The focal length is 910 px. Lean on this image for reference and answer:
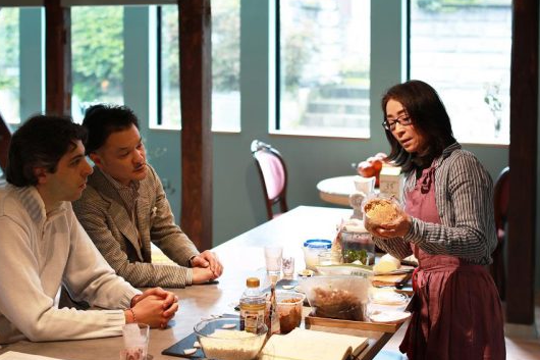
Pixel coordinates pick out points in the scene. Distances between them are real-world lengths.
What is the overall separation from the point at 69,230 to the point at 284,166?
160 inches

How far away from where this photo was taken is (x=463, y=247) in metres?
2.88

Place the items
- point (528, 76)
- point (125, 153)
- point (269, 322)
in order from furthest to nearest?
point (528, 76), point (125, 153), point (269, 322)

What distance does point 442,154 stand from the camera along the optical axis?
10.0 feet

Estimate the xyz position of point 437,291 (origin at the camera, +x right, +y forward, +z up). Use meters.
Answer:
(0.56, 3.08, -0.37)

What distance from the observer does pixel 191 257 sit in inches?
135

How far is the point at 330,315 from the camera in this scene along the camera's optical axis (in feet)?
8.86

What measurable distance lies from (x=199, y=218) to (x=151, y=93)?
2598mm

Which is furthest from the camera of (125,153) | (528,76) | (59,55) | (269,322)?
(59,55)

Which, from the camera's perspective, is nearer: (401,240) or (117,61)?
(401,240)

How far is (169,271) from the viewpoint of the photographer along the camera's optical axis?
317cm

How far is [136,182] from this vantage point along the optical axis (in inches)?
128

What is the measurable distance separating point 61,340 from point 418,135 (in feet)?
4.41

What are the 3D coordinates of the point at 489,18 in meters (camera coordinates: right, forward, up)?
(1.65, 6.92, 1.21)

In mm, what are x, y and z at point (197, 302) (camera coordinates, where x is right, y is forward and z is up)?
(-238, 2976, -400)

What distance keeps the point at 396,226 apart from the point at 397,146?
0.49m

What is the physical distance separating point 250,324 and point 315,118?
5.12 m

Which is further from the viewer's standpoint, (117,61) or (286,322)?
(117,61)

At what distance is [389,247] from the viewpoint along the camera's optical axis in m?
3.30

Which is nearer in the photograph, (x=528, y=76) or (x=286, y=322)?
(x=286, y=322)

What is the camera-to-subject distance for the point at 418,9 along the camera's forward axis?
277 inches

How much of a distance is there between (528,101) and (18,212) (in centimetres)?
361

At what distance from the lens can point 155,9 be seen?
310 inches
